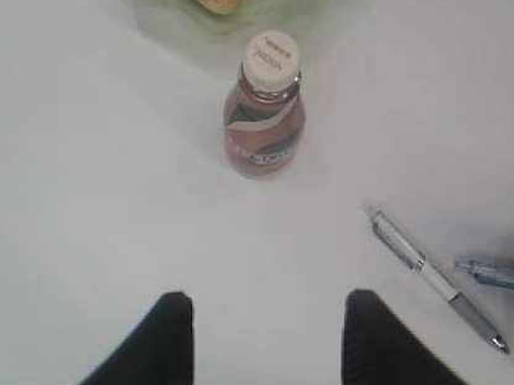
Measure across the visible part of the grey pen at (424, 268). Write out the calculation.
Actual span ≈ 14.4 cm
Opposite edges: (368, 212), (509, 353)
Apparent span = sqrt((509 - 368)^2 + (353 - 212)^2) = 199 px
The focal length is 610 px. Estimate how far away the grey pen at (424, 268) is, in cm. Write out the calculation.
Depth = focal length * actual span / apparent span = 610 * 14.4 / 199 = 44.1 cm
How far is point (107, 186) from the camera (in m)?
0.481
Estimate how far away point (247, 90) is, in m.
0.359
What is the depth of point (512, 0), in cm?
53.9
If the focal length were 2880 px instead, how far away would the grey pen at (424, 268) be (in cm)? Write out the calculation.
Depth = focal length * actual span / apparent span = 2880 * 14.4 / 199 = 208.4 cm
